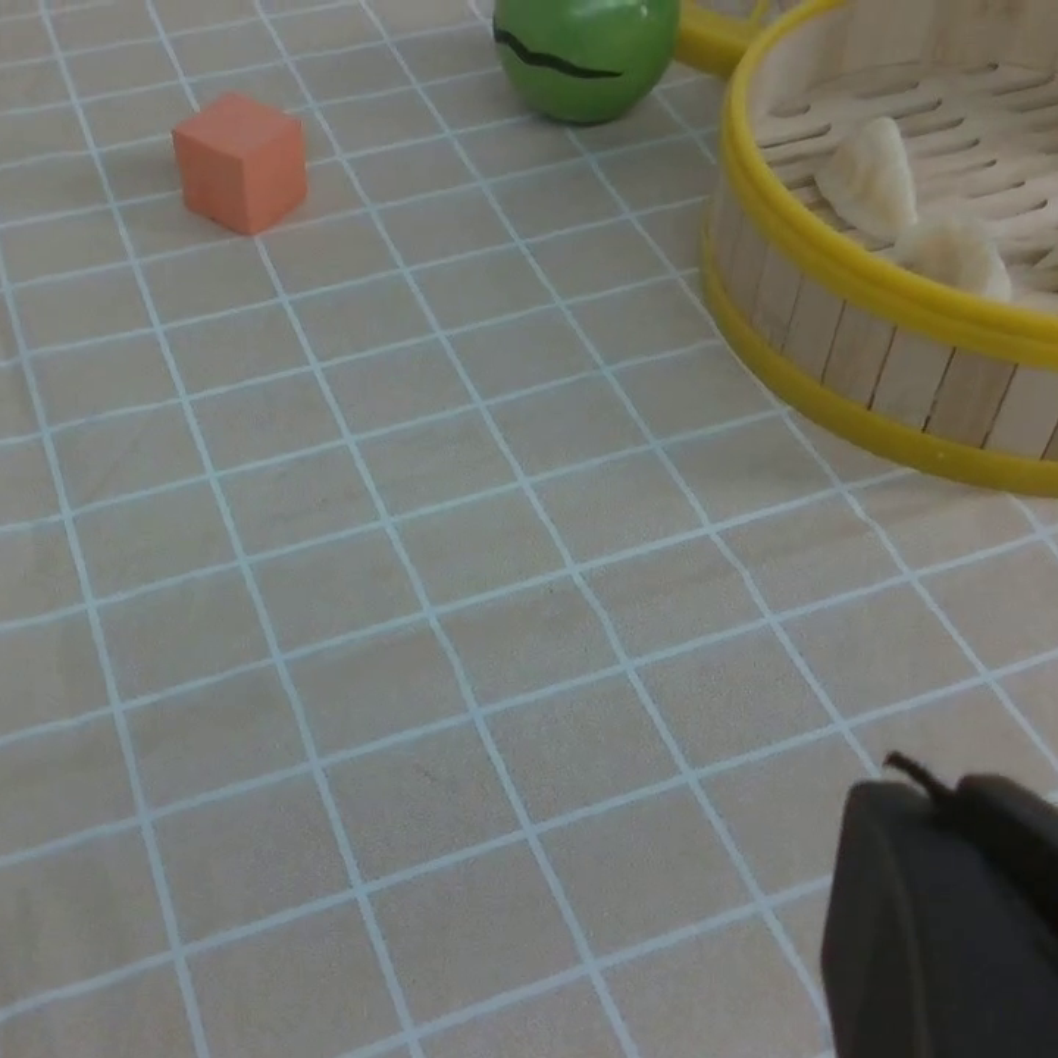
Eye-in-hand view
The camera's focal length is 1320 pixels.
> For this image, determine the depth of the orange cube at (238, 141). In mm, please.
498
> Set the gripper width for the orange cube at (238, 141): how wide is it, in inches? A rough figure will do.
2
